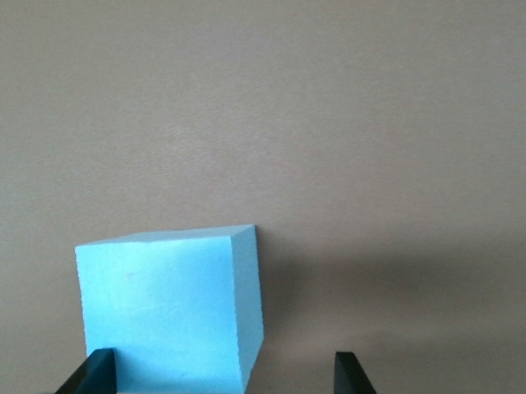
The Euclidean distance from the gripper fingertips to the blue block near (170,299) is 4.6 centimeters.
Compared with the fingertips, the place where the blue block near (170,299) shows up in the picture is higher.
